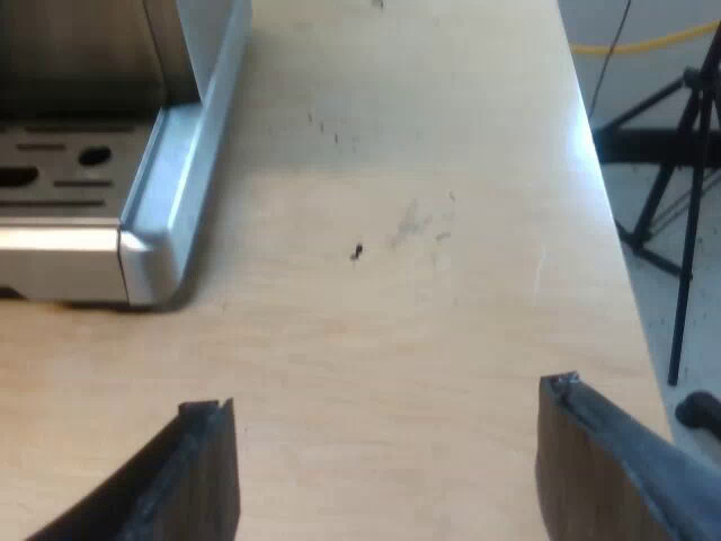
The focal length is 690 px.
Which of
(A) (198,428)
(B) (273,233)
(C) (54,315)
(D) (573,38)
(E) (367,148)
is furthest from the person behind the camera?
(D) (573,38)

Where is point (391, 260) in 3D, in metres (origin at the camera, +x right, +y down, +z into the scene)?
(0.013, -0.014, 0.420)

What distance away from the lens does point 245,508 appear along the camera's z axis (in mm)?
323

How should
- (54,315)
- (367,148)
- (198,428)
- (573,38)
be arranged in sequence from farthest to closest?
1. (573,38)
2. (367,148)
3. (54,315)
4. (198,428)

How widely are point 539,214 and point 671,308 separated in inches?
35.35

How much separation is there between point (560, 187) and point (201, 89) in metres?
0.243

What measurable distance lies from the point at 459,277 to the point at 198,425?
12.41 inches

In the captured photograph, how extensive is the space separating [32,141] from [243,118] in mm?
150

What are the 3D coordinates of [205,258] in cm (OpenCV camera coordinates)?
(-10.1, -1.5, 42.4)

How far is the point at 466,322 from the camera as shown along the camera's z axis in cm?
38.9

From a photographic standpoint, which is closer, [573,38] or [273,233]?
[273,233]

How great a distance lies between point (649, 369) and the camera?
0.369 metres

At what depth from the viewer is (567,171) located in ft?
1.538

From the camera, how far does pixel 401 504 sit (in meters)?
0.323

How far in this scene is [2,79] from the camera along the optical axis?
0.427 meters

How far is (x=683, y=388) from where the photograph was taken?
113.9 cm

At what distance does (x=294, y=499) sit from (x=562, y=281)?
0.199 m

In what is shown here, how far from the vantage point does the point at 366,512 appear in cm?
32.1

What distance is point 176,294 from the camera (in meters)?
0.406

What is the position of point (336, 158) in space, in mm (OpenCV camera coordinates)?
(-24, -87, 482)

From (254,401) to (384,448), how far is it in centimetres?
7.3

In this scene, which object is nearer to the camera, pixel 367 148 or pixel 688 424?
pixel 367 148

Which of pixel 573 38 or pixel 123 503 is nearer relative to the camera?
pixel 123 503
